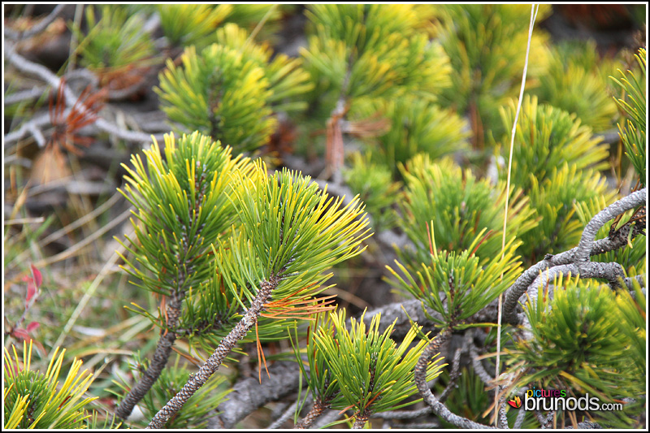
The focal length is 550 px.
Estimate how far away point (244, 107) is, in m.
0.418
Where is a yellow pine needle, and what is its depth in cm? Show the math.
Location: (262, 353)
Endpoints: (255, 321), (261, 383)
Span in pixels = √((261 − 255)² + (383 − 321)²) = 62 px
Actual span ≈ 3.5 cm
Distance = focal length × actual span / span in pixels = 550 × 3.5 / 62 = 31.0 cm
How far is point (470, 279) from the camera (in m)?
0.303
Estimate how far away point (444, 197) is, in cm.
37.2
